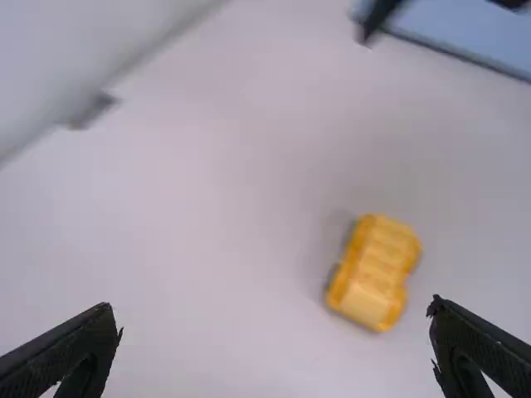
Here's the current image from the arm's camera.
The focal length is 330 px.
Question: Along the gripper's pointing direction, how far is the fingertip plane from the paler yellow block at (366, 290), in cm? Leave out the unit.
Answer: 12.9

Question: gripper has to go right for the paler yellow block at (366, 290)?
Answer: yes

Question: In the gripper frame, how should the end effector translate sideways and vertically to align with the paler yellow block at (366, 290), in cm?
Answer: 7.3 right / 10.3 down

